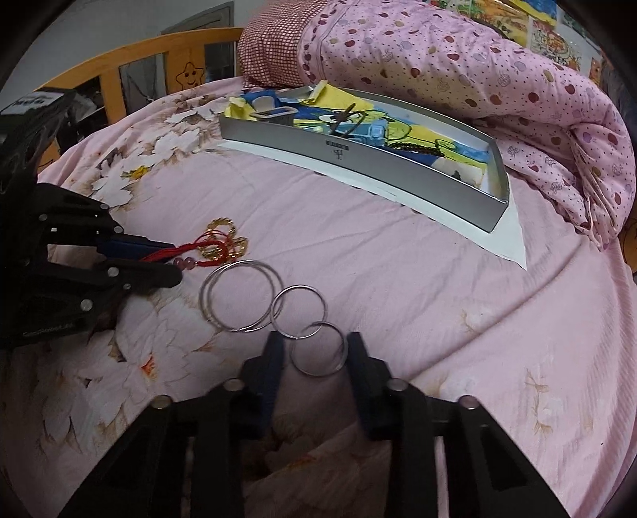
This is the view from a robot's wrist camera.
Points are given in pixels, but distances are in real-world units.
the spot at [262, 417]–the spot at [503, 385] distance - 11.8 cm
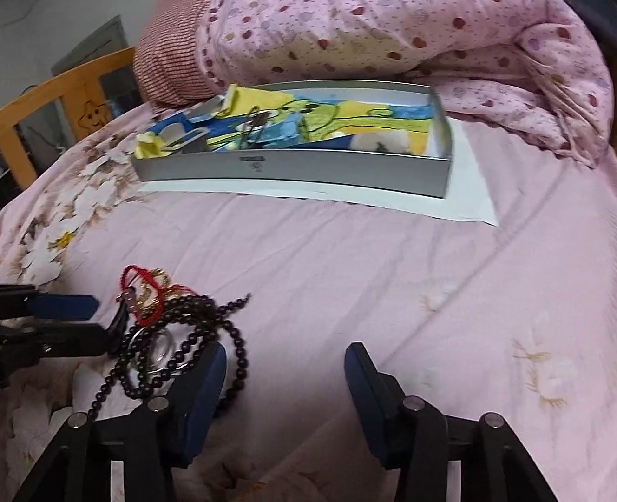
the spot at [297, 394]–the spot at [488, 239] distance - 15.6 cm
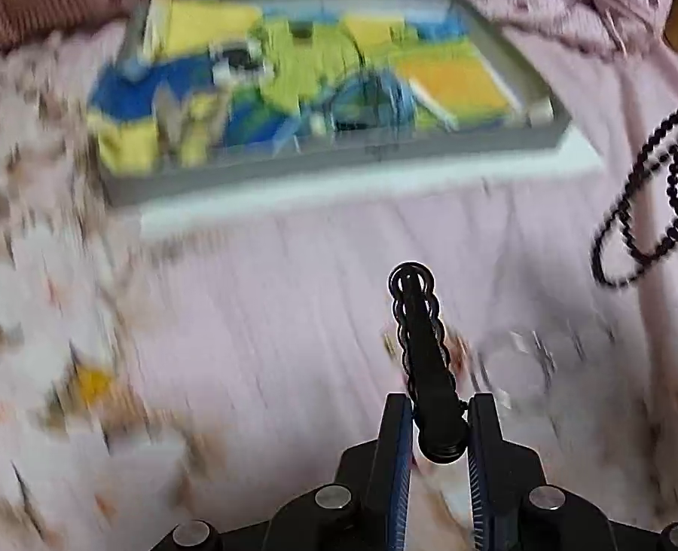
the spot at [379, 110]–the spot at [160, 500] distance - 26.9 cm
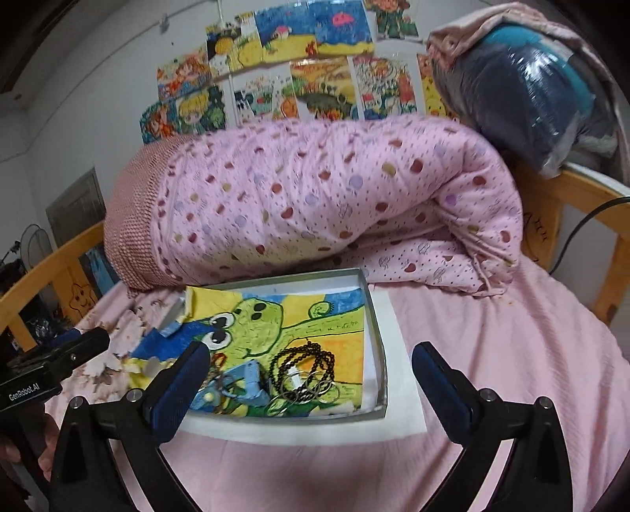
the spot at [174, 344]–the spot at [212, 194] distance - 27.5 cm
